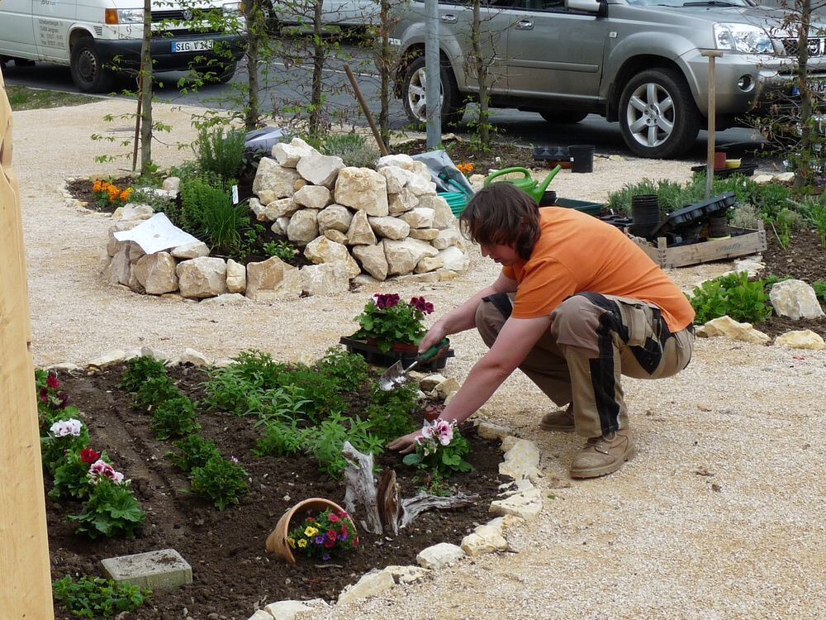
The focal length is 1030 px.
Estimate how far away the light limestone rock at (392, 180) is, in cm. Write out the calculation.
Endpoints: (379, 173), (410, 173)
True size: about 22.0 cm
Apparent size = 410 - 379 = 31 px
Distance = focal length * true size / apparent size = 1030 * 22.0 / 31 = 731.0 cm
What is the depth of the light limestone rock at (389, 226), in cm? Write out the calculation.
Endpoints: (368, 220), (410, 229)
True size: about 29.1 cm
Apparent size = sqrt((410 - 368)^2 + (229 - 220)^2) = 43 px
Distance = focal length * true size / apparent size = 1030 * 29.1 / 43 = 697.0 cm
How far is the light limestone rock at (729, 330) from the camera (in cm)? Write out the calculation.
Endpoints: (697, 328), (770, 338)
True size: about 40.0 cm
Apparent size = sqrt((770 - 697)^2 + (338 - 328)^2) = 74 px
Distance = focal length * true size / apparent size = 1030 * 40.0 / 74 = 556.8 cm
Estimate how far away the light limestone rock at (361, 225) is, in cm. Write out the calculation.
Endpoints: (361, 210), (361, 245)
True size: about 23.4 cm
Apparent size = 245 - 210 = 35 px
Distance = focal length * true size / apparent size = 1030 * 23.4 / 35 = 688.6 cm
